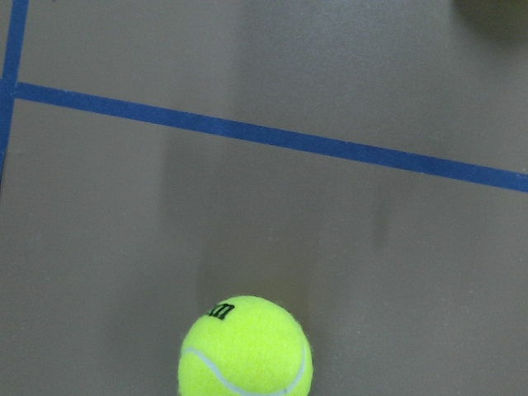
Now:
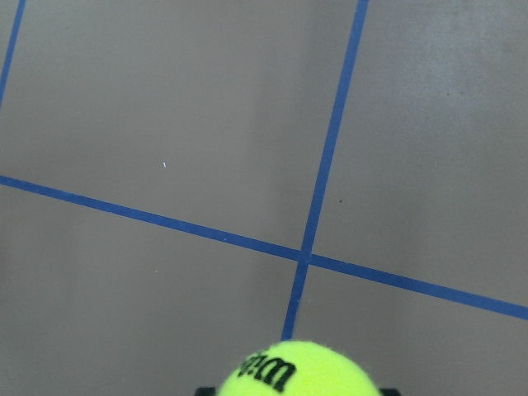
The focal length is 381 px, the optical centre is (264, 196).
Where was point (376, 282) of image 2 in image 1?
[108, 117]
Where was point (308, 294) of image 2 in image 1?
[16, 143]
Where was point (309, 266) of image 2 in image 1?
[16, 100]
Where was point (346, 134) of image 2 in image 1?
out of view
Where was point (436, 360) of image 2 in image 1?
[188, 217]
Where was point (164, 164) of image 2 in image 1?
out of view
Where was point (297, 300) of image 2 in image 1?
[2, 152]
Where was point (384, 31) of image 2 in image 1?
out of view
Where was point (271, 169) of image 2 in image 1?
out of view
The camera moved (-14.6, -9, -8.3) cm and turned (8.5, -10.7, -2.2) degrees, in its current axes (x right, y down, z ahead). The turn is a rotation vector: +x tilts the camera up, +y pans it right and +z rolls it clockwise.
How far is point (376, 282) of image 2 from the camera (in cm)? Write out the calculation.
Same point in image 1: (108, 117)
Lens distortion: small
Without the rotation = (108, 117) rotated by (-8.5, 10.7, 2.2) degrees = (190, 173)
Disparity in x = 190 - 376 = -186 px
Pixels from centre = 190 - 264 = -74 px
Depth = (focal length × move right - pixels from centre × move ahead) / disparity = (381 × (-14.6) - (-74) × (-8.3)) / (-186) = (-5562.6 - 614.2) / (-186) = -6176.8 / (-186) = 33.2 cm
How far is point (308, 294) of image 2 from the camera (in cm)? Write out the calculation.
Same point in image 1: (16, 143)
Lens distortion: small
Without the rotation = (16, 143) rotated by (-8.5, 10.7, 2.2) degrees = (110, 195)
Disparity in x = 110 - 308 = -198 px
Pixels from centre = 110 - 264 = -154 px
Depth = (focal length × move right - pixels from centre × move ahead) / disparity = (381 × (-14.6) - (-154) × (-8.3)) / (-198) = (-5562.6 - 1278.2) / (-198) = -6840.8 / (-198) = 34.5 cm
